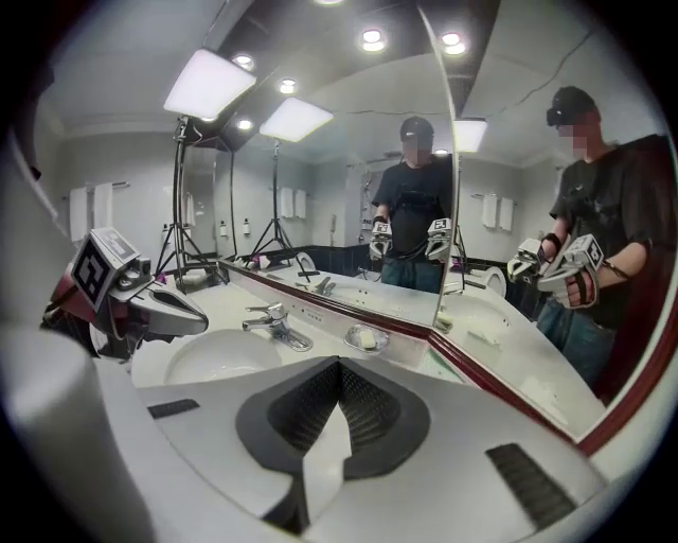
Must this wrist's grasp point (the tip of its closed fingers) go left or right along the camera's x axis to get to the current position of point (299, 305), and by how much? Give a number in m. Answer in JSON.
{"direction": "left", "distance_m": 0.151}

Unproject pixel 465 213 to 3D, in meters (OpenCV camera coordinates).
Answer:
(1.467, -0.719, 1.534)

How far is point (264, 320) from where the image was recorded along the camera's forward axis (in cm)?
46.2

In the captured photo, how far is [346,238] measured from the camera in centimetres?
214.5

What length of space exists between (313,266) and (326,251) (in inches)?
13.01

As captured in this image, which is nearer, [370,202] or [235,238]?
[235,238]

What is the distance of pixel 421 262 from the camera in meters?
0.89

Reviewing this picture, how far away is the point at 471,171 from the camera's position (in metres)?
1.36

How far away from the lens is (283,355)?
41.8 cm

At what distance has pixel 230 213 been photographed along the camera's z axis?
4.449 feet

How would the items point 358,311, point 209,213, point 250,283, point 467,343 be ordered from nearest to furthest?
point 467,343
point 358,311
point 250,283
point 209,213

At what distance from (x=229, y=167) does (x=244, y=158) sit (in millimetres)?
196

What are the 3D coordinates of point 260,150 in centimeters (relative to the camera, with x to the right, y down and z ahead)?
(-90.9, -138.7, 139.0)

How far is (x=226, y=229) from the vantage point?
4.544 feet

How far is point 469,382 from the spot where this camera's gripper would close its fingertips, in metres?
0.30

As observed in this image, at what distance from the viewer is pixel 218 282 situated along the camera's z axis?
0.98 m

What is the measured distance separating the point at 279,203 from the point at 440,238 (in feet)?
5.85

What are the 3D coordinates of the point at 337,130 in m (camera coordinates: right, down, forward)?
(-0.047, -1.620, 1.435)

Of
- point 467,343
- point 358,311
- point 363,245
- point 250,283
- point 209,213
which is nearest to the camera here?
point 467,343

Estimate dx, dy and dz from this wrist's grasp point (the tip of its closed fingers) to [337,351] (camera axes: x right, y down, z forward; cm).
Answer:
(-0.5, 17.6, 33.7)

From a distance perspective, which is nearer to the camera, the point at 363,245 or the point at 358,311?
the point at 358,311

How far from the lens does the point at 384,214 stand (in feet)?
2.99

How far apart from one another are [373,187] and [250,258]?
6.683 feet

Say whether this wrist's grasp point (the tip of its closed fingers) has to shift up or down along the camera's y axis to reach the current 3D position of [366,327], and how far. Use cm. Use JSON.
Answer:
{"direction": "down", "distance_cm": 9.0}

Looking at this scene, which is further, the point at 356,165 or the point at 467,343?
the point at 356,165

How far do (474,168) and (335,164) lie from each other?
5.772 feet

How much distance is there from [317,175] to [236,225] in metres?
1.33
